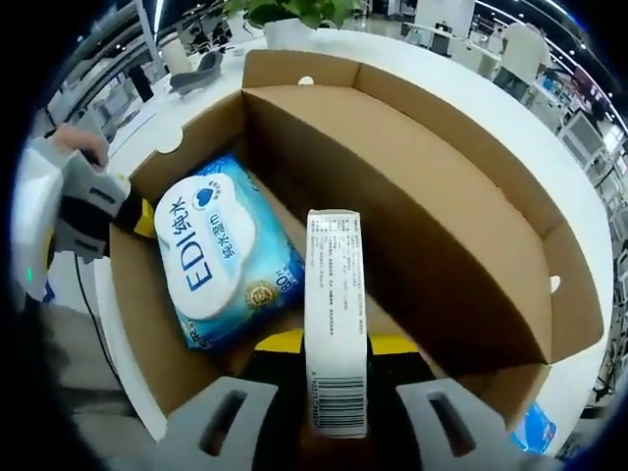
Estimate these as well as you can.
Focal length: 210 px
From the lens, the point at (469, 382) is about 93 mm away.
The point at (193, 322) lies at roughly 99 mm from the camera.
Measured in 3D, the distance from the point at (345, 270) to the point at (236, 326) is 76 mm.
